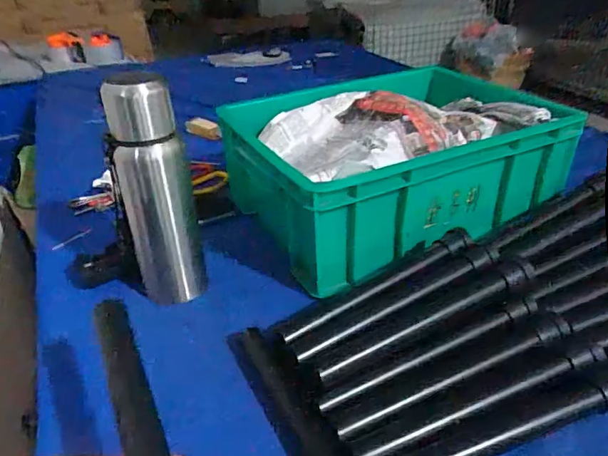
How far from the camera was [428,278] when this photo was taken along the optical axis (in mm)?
485

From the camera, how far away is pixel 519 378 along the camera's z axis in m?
0.409

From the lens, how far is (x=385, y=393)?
0.404 meters

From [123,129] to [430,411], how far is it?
14.60 inches

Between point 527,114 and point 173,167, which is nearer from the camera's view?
point 173,167

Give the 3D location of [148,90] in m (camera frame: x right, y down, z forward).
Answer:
(-0.140, -0.124, 0.427)

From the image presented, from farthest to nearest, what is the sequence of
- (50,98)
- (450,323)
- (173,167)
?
(50,98) > (173,167) > (450,323)

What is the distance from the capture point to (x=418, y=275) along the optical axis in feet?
1.608

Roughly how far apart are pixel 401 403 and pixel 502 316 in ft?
0.470

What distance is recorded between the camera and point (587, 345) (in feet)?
1.427

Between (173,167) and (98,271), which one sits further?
(98,271)

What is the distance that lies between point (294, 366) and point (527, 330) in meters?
0.225

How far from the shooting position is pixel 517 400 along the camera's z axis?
0.391 m

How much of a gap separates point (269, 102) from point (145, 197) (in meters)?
0.278

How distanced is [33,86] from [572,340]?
4.770ft

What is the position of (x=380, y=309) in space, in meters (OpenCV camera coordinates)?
(0.073, 0.078, 0.453)

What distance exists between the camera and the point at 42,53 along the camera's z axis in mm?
1644

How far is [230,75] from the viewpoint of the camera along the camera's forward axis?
4.754 feet

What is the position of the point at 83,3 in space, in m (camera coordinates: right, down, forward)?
(-0.943, -0.960, 2.029)

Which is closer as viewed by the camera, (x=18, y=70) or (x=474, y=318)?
(x=474, y=318)

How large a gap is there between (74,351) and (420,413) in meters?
0.359

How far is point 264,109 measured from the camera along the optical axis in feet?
2.285

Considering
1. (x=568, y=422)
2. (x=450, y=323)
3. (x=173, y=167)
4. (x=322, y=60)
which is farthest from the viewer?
(x=322, y=60)
